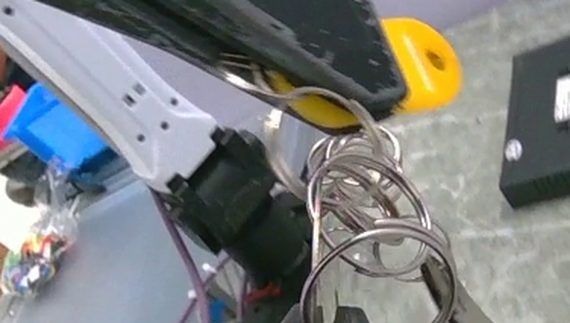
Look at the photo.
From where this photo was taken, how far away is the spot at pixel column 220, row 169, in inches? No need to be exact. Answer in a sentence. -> The camera sees the spot at pixel column 220, row 169 at a depth of 20 in.
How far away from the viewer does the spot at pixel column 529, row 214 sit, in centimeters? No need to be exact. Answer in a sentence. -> Relative to the camera, the spot at pixel column 529, row 214 sits at a depth of 46 cm.
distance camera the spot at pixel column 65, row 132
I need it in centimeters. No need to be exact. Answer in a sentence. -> The distance between the lens and the spot at pixel column 65, row 132 is 107 cm.
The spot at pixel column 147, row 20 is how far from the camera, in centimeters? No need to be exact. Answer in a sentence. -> In this image, the depth of the spot at pixel column 147, row 20 is roughly 13 cm.
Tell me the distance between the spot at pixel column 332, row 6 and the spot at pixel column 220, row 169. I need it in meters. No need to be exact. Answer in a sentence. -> Measured in 3D, the distance from the spot at pixel column 332, row 6 to the spot at pixel column 220, row 169 is 0.38 m.
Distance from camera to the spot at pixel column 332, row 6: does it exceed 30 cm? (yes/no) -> No.
